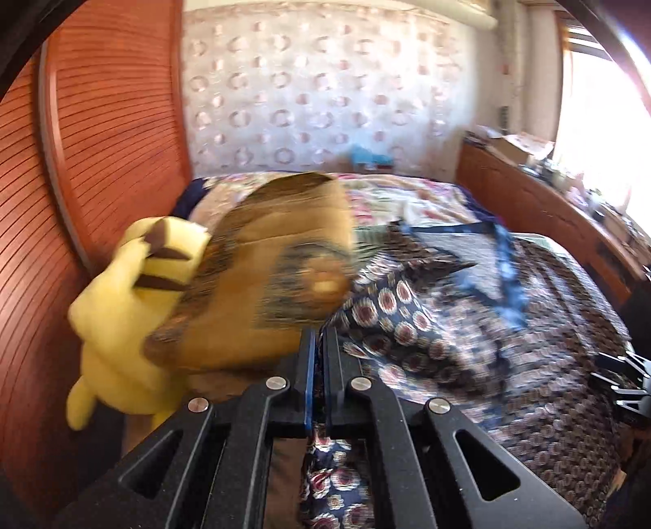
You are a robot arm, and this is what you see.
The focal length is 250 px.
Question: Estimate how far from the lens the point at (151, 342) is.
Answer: 17.9 cm

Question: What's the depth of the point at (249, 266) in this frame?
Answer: 21.9 cm

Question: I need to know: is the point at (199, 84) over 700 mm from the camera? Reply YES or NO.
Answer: YES

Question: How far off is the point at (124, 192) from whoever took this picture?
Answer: 52.6 cm

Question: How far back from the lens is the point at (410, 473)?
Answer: 3.8 cm

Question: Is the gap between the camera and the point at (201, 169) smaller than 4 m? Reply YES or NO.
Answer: YES

